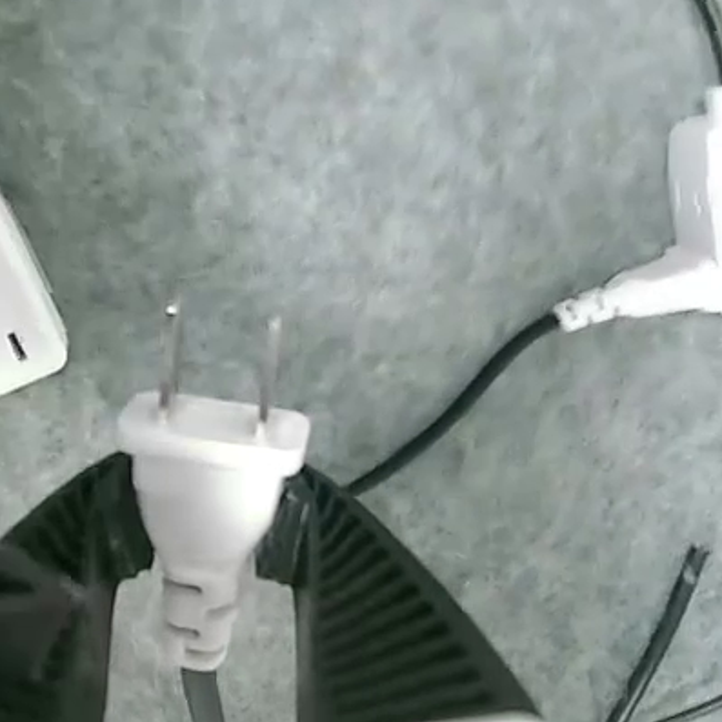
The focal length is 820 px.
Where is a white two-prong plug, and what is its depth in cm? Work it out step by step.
Position in the image: (215, 461)
Edge pixels: (122, 450), (275, 512)
Span in the image = sqrt((275 - 122)**2 + (512 - 450)**2) = 165 px
Physical span ~ 2.3 cm
Distance = focal length * physical span / span in the image = 820 * 2.3 / 165 = 11.4 cm
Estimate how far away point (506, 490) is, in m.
0.242
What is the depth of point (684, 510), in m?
0.260
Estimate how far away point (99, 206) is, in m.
0.195
